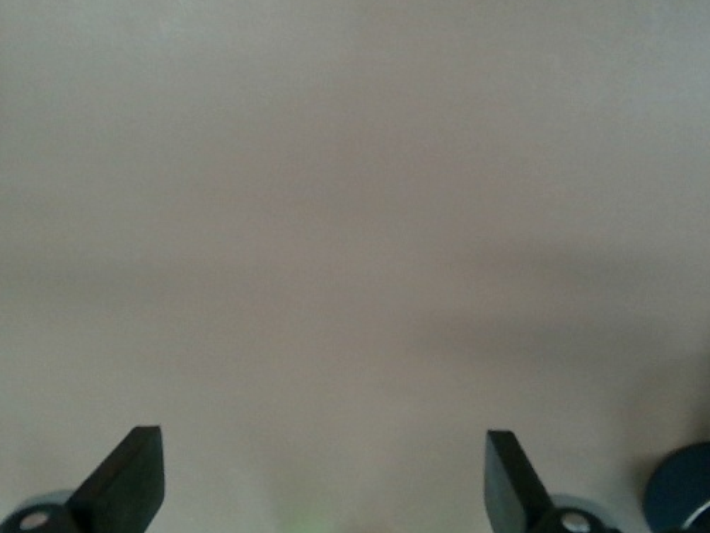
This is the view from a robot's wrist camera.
Prompt: Range to the surface at (x=34, y=438) in cm? Format: JSON
Response: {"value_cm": 67.6}

Prompt: Please report the distance between the lens and the surface at (x=14, y=390). (in cm) Format: JSON
Response: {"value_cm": 65.9}

Prompt: Give the depth of the surface at (x=164, y=297) relative to the camera. (in cm) Format: JSON
Response: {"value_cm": 61.6}

Prompt: camera to the surface at (x=7, y=119) distance pls
(in cm) Format: JSON
Response: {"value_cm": 56.7}

Prompt: Work out how far the surface at (x=34, y=438) is from the surface at (x=306, y=10). (in cm) Format: JSON
Response: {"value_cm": 59.3}

